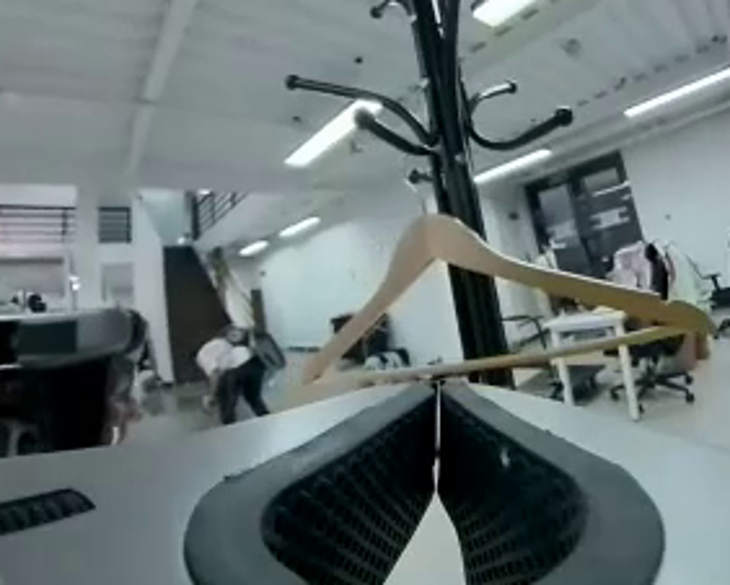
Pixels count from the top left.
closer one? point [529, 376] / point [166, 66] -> It looks like point [166, 66] is nearer.
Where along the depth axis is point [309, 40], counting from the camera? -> Maybe 2.22 meters.
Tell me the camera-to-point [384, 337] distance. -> Roughly 5.67 meters from the viewpoint.
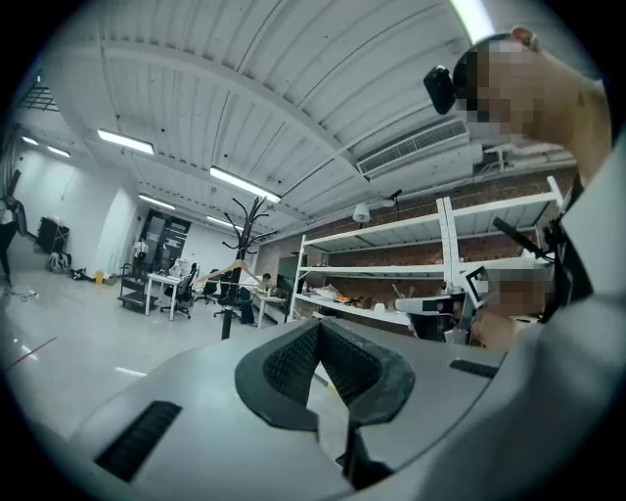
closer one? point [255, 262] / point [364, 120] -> It looks like point [364, 120] is nearer.
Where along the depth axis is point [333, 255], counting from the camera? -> Maybe 2.74 meters.
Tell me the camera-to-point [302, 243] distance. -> Roughly 2.43 meters from the viewpoint.
